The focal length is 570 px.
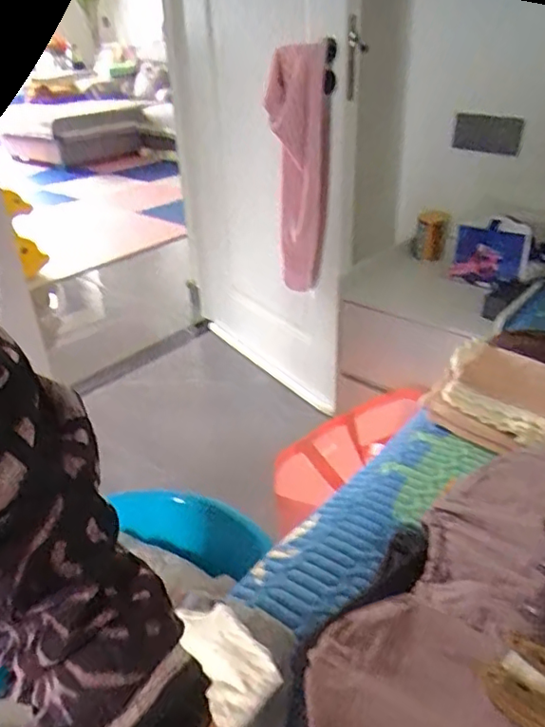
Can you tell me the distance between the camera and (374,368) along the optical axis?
141.8cm

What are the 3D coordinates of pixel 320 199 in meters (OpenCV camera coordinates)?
(0.112, -0.381, 1.333)

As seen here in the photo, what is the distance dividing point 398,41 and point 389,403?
828mm

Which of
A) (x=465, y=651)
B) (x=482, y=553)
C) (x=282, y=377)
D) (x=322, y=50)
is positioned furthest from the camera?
(x=282, y=377)

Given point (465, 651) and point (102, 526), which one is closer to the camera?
point (102, 526)

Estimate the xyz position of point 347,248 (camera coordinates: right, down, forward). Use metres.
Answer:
(0.191, -0.292, 1.450)

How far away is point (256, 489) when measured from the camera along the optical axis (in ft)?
5.879

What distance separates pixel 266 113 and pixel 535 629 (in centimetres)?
122.8

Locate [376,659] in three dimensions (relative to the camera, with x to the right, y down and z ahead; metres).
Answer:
(0.073, 0.208, 0.402)

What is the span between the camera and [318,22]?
1131 mm

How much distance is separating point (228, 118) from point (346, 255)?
0.490 metres

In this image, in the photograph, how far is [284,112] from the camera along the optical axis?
127.8 cm

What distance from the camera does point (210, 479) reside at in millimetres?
1880

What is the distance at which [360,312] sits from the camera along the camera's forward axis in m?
1.378

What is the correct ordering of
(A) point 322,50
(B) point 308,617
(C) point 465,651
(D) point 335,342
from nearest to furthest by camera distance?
1. (C) point 465,651
2. (B) point 308,617
3. (A) point 322,50
4. (D) point 335,342

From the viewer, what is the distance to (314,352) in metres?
1.614

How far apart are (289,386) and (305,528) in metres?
1.087

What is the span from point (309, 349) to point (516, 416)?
895 mm

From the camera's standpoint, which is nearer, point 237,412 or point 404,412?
point 404,412

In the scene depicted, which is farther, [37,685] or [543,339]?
[543,339]

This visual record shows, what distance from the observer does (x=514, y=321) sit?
3.751 feet

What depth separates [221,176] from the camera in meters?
1.678

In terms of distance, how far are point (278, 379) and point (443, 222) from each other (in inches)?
28.39
